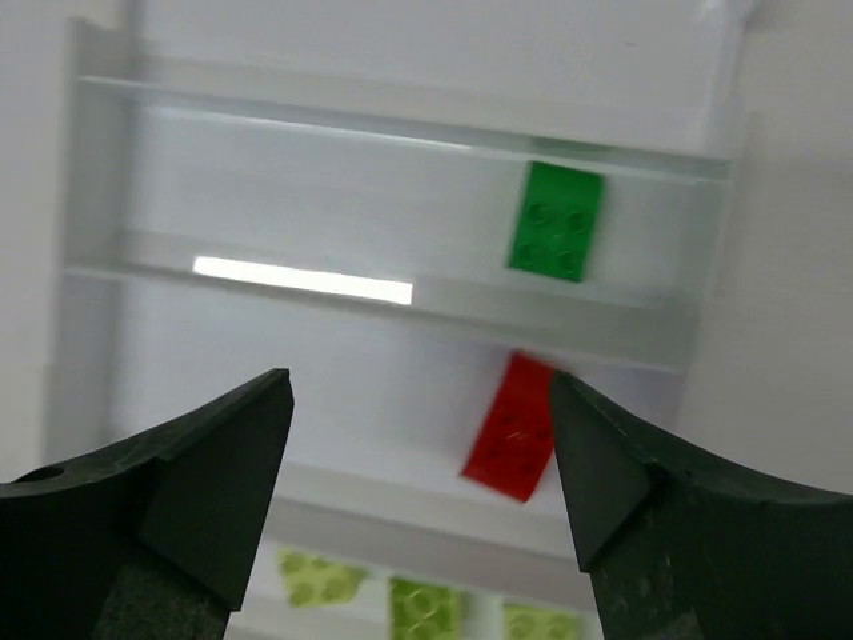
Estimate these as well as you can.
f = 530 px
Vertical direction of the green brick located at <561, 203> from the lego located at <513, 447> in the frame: up
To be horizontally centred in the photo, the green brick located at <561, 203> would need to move left.
